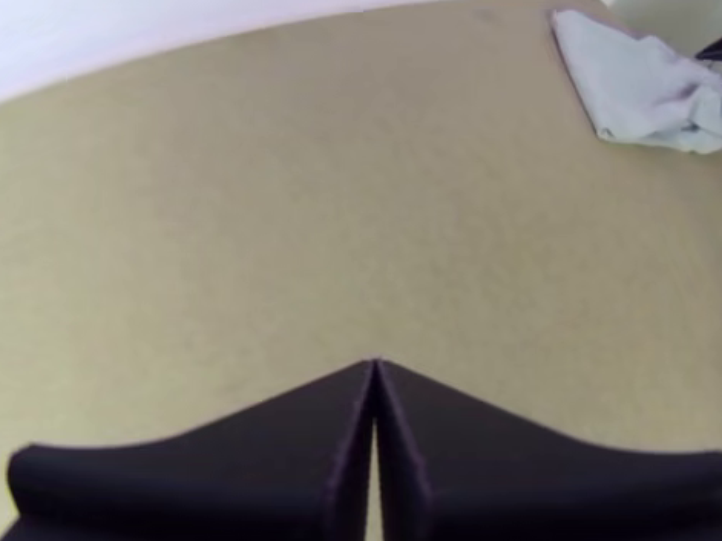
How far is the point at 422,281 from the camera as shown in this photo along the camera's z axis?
16.62 inches

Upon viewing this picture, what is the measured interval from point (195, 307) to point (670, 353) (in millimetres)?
446

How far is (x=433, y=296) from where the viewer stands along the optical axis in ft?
1.375

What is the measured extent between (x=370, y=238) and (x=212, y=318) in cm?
14.2

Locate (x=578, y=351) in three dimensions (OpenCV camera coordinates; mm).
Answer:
(191, 74, 438)

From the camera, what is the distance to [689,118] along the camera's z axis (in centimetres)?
59.7

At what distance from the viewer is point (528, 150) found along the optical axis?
52.5cm

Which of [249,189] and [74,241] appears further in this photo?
[249,189]

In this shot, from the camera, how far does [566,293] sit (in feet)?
1.510

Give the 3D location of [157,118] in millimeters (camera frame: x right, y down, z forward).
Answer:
(-175, -128, 417)

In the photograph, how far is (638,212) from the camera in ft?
1.777

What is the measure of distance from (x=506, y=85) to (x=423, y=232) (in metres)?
0.243

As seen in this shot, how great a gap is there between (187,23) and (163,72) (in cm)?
5.8

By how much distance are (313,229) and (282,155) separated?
0.074 meters

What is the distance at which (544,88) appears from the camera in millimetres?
584

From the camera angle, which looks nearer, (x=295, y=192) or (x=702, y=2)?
(x=295, y=192)

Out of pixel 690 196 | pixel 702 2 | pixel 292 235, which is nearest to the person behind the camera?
pixel 292 235

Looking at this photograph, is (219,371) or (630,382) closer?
(219,371)

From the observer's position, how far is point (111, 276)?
35.2cm

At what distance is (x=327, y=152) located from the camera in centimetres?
45.2

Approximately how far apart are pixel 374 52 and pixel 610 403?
0.419 meters

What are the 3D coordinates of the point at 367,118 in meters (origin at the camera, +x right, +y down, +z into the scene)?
(0.005, -0.141, 0.481)

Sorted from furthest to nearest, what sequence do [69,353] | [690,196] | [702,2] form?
[702,2] > [690,196] > [69,353]
